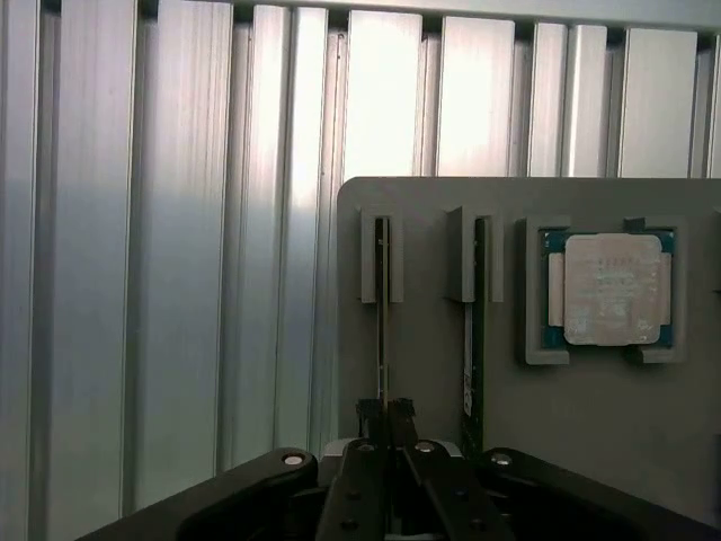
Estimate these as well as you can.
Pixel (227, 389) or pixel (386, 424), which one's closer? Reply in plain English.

Comparing how far pixel (386, 424) and pixel (227, 389) are from the camera, the nearer is pixel (386, 424).

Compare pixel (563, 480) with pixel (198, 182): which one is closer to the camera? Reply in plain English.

Looking at pixel (563, 480) and pixel (198, 182), the camera sits closer to pixel (563, 480).

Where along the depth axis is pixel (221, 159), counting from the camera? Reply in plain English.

Measured from the camera, pixel (221, 159) is 187 mm away.

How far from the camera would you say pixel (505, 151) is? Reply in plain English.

Relative to the camera, pixel (505, 151) sits at a depth of 189 mm.

